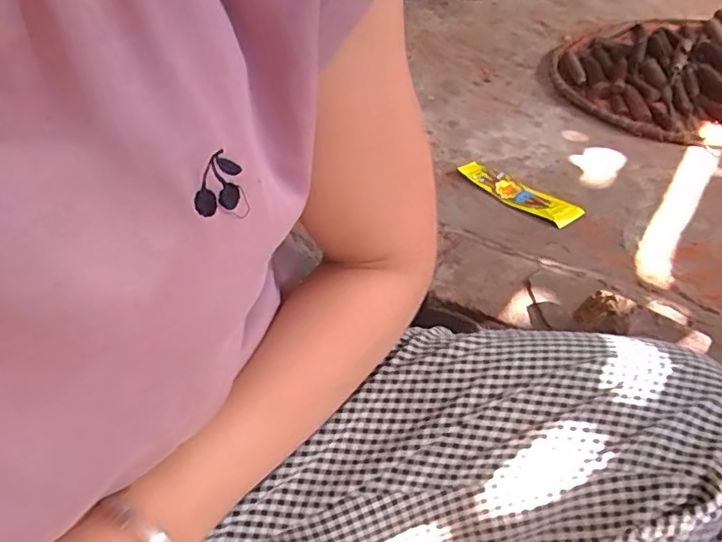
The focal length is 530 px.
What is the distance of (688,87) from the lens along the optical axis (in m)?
0.934

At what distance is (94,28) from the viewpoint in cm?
14.9

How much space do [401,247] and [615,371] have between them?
0.651ft

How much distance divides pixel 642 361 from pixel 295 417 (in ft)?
0.845

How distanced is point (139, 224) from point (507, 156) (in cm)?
78.5

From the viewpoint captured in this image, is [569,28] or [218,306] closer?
[218,306]

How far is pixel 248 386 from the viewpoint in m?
0.290

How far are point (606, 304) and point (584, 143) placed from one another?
1.522 feet

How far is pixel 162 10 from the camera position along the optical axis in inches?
6.03

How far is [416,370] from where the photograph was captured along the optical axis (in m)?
0.393

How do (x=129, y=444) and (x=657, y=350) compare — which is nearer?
(x=129, y=444)

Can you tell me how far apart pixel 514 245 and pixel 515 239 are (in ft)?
0.057

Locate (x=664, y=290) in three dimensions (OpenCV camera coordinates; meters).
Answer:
(0.337, 0.022, 0.594)

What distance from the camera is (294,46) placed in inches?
7.12

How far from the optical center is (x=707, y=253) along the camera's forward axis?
2.200 ft

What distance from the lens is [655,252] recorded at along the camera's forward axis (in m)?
0.672

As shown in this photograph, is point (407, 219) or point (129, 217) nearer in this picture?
point (129, 217)

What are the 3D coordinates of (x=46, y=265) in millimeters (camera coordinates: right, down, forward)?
(-92, -2, 156)

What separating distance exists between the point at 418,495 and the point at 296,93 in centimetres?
28.1

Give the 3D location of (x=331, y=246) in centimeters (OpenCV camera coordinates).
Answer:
(-1.7, -1.4, 30.6)

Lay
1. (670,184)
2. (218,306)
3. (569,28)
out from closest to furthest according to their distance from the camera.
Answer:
(218,306), (670,184), (569,28)

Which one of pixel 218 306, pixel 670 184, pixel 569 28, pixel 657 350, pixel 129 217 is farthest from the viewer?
pixel 569 28

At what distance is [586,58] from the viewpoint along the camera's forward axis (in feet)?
3.442
